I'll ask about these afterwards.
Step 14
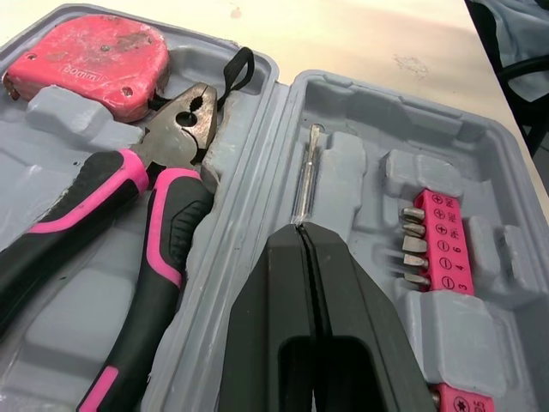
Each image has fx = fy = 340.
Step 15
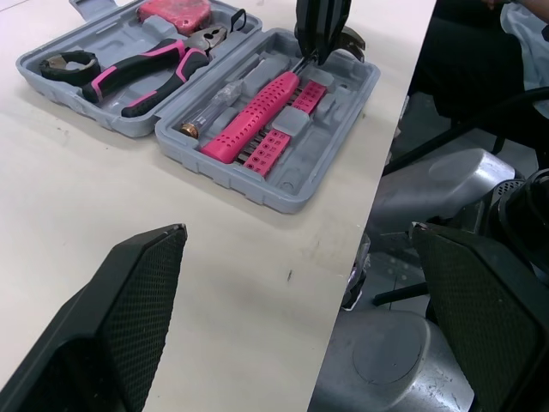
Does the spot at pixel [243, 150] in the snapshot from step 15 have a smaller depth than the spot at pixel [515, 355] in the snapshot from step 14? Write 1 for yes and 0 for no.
0
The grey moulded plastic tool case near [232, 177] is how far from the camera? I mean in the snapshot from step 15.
21.5 cm.
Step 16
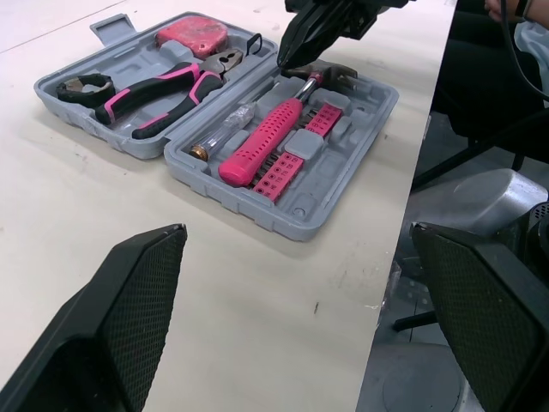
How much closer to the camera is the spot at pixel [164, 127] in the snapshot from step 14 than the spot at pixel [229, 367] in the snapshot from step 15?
2.8 cm.
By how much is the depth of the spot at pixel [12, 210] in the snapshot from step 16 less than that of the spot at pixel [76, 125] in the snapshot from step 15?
4.2 cm.
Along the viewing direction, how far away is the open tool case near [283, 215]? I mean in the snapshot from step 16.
20.0 cm.
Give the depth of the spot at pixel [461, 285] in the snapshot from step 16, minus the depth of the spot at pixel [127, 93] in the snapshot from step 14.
-7.2 cm.
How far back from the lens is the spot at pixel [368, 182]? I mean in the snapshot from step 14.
15.1 cm.
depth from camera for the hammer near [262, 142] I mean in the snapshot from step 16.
24.2 cm.
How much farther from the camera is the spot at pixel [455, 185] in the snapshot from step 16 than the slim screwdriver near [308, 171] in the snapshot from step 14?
25.8 cm.
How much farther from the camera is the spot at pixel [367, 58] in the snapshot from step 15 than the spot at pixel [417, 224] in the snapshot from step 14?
23.6 cm.
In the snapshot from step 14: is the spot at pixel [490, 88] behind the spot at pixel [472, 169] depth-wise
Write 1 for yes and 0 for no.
1
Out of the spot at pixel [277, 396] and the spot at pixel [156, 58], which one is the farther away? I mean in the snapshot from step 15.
The spot at pixel [156, 58].
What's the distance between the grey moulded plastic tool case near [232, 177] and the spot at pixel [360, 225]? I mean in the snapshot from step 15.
9.3 cm.
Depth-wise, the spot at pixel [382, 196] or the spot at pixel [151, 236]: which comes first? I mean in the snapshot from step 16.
The spot at pixel [151, 236].
